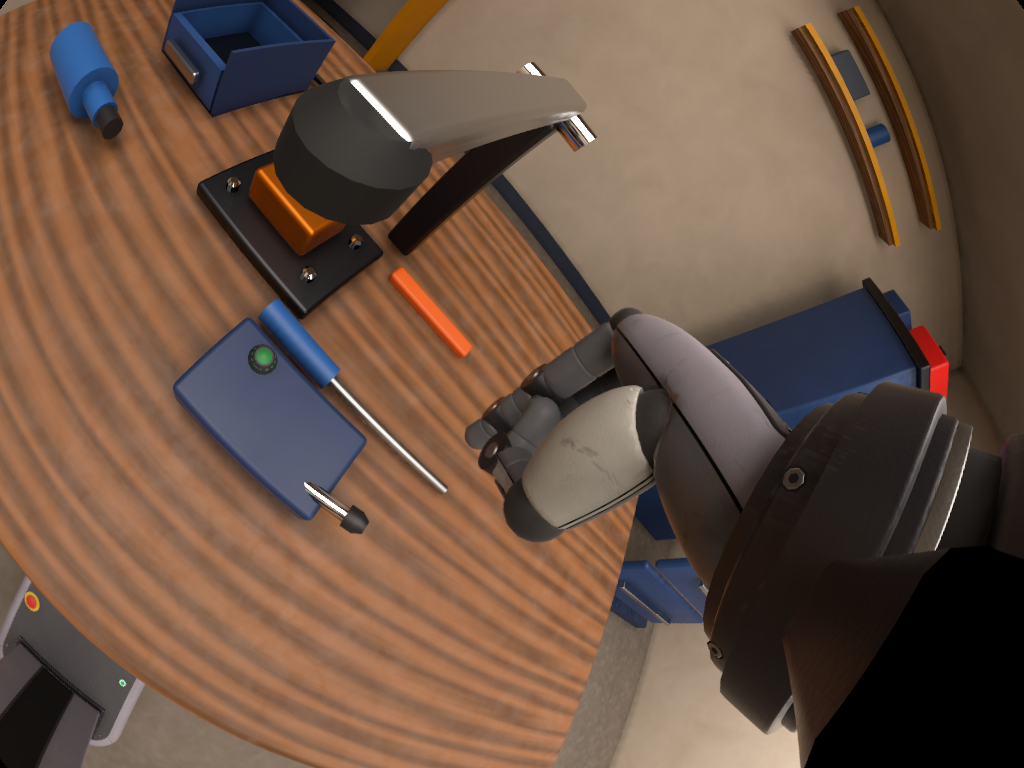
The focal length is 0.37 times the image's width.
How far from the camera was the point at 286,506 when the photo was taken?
0.333 m

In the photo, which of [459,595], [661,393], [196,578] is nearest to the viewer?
[661,393]

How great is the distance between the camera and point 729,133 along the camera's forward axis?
5.407ft

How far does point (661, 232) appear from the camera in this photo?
226.2 cm

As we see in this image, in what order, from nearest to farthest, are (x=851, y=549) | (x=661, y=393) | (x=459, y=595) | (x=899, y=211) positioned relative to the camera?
(x=851, y=549) < (x=661, y=393) < (x=459, y=595) < (x=899, y=211)

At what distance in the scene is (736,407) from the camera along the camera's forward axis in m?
0.065

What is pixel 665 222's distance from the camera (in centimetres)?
220.5

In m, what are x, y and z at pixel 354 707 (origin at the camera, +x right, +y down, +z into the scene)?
(-0.195, 0.401, 0.325)

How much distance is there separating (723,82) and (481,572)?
2.524 metres

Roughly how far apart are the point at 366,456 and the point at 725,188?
2.441 meters

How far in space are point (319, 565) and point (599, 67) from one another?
255.7 cm

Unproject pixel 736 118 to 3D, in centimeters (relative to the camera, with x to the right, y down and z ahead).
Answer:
(129.8, -153.6, 156.7)

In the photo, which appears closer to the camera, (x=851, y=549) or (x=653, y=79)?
(x=851, y=549)

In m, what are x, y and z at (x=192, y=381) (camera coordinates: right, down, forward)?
(-0.310, -0.002, 0.280)

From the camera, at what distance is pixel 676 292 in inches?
98.63

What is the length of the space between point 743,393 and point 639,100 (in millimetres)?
2461

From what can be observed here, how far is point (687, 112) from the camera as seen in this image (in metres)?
1.671

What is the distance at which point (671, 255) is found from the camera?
7.678ft

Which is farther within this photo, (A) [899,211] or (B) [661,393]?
(A) [899,211]

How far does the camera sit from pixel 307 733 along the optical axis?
270mm

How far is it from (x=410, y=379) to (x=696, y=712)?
2725mm

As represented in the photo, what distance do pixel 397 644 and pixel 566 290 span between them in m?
2.582
